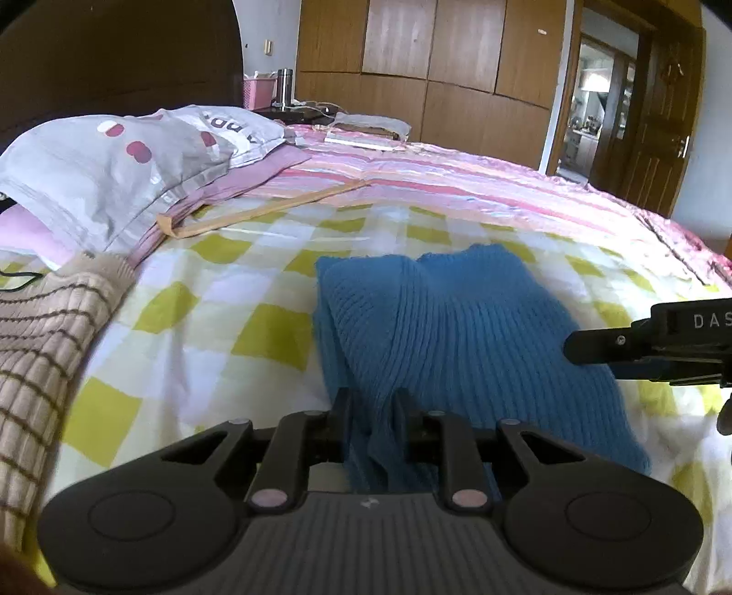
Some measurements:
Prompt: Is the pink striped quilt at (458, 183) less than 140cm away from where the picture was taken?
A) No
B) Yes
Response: B

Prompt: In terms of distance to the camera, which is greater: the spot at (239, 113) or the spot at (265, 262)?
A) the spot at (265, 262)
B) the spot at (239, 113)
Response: B

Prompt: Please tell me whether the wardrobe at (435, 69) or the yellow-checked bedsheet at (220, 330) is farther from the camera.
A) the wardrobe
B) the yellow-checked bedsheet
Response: A

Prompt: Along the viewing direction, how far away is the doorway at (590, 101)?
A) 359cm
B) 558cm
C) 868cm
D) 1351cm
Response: A

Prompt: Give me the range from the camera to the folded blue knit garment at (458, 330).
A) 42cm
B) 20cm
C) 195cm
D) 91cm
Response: B

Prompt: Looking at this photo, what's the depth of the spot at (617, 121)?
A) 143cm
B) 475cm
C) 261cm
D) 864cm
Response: C

